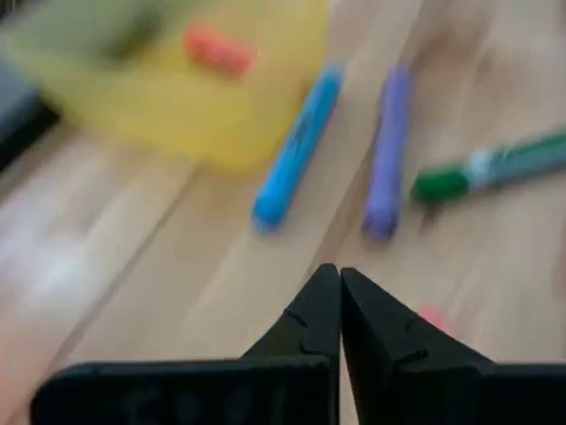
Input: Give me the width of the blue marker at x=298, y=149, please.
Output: 0.7 inches.
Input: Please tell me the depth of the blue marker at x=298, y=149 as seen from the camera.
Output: 8.6 inches.
